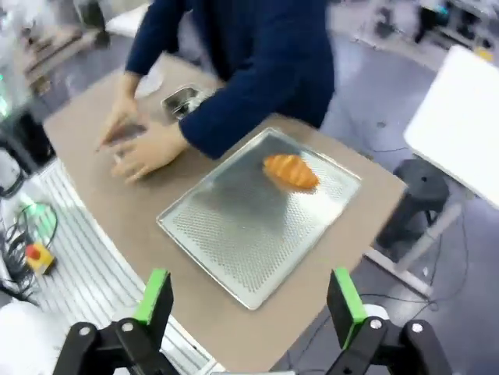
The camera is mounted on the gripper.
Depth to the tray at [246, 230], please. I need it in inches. Roughly 24.1 inches
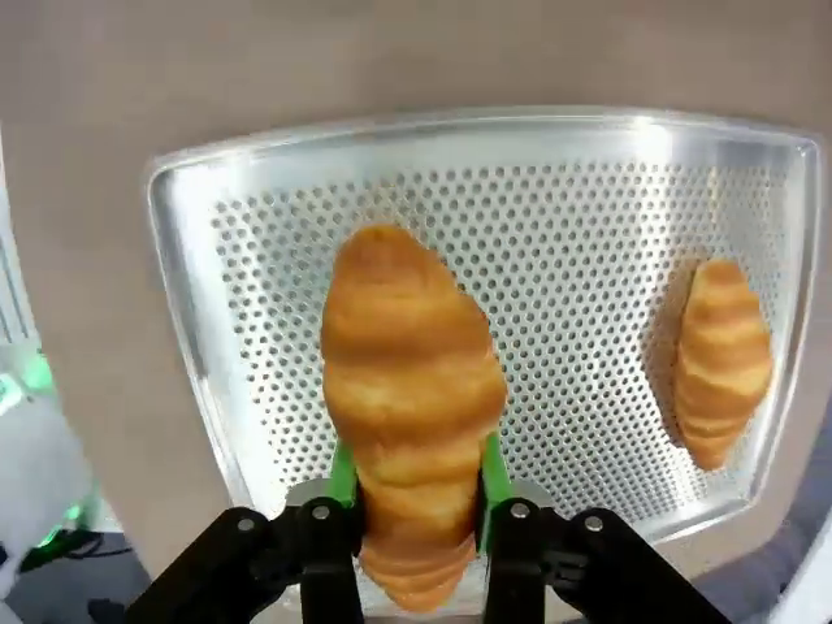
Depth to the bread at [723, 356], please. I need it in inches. Roughly 8.8 inches
